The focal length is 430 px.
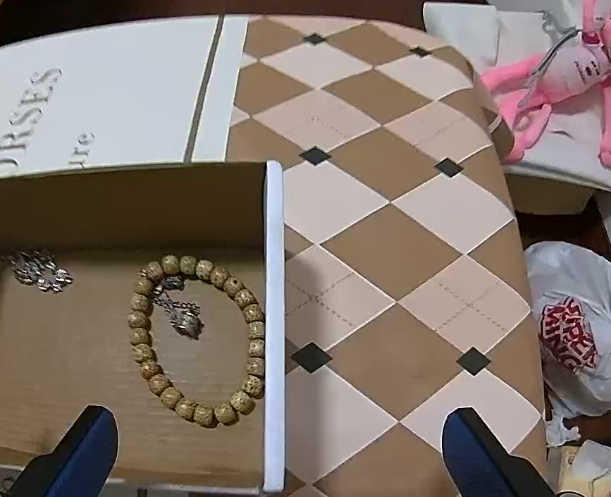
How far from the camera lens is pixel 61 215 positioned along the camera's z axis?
188 millimetres

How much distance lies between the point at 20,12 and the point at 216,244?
4.901 feet

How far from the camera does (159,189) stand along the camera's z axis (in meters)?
0.177

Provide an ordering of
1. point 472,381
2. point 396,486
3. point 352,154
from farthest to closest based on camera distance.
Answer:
point 352,154 → point 472,381 → point 396,486

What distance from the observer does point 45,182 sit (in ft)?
0.539

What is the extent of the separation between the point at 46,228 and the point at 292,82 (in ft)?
0.611

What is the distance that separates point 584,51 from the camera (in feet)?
1.895

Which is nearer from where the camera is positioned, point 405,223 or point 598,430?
point 405,223

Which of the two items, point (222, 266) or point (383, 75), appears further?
point (383, 75)

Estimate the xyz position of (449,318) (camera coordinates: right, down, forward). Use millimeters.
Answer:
(76, 35, 217)

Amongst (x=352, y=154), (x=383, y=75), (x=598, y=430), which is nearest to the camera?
(x=352, y=154)

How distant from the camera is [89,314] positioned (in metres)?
0.204

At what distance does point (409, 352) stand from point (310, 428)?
6.2 cm

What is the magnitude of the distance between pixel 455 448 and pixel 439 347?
0.373 feet

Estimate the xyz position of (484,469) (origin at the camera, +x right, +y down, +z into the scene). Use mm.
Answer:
(42, 49, 83)

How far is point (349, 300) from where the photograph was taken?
0.715ft

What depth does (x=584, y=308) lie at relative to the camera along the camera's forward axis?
52.8 cm

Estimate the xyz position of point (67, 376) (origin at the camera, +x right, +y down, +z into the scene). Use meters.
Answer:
(-0.120, 0.062, 0.188)

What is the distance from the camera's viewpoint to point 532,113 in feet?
2.161

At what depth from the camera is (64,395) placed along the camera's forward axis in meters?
0.184

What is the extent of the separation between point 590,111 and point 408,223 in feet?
2.188

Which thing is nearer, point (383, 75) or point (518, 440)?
point (518, 440)

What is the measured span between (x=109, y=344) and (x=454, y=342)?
175mm
